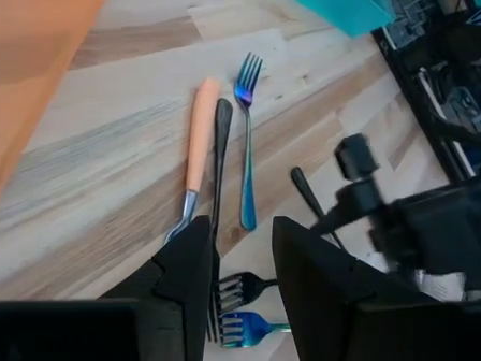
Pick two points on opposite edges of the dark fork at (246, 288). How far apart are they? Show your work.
Actual size ≈ 2.4 cm
Endpoints: (240, 273), (251, 301)
Size in pixels = √((251 − 240)² + (301 − 273)²) = 30 px
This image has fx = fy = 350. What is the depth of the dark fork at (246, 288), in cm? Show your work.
Depth = focal length × actual size / size in pixels = 350 × 2.4 / 30 = 28.0 cm
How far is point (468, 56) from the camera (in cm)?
58.5
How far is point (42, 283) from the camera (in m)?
0.192
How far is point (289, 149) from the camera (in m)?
0.377
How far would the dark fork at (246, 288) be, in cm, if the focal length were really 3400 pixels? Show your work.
Depth = focal length × actual size / size in pixels = 3400 × 2.4 / 30 = 272.0 cm
